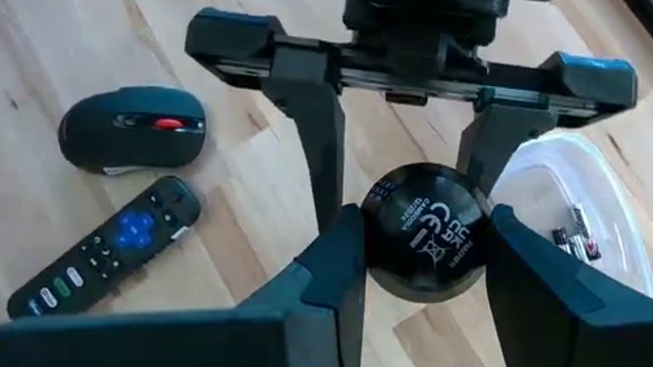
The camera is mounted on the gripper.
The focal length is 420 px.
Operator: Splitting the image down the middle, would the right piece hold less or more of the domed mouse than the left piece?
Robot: less
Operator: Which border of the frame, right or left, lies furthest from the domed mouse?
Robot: right
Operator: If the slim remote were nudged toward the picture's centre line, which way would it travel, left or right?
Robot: right
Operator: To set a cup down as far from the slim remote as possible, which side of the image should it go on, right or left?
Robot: right
